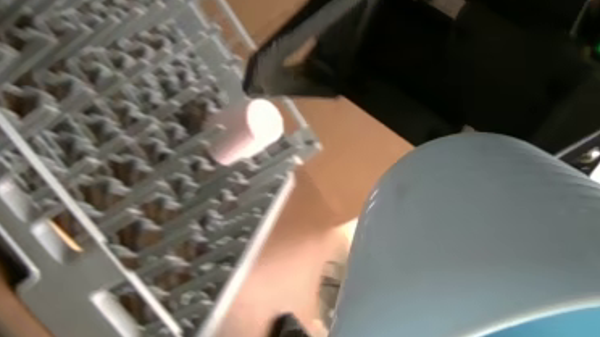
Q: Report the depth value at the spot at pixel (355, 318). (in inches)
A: around 2.9 inches
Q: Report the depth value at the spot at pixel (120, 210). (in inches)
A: around 20.9 inches
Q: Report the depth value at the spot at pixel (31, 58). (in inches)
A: around 18.8 inches
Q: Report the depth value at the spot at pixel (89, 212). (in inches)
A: around 20.1 inches
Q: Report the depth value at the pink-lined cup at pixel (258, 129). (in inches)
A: around 25.6 inches
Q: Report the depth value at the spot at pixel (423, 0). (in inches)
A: around 8.3 inches
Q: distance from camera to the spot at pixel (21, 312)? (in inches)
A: around 16.8 inches
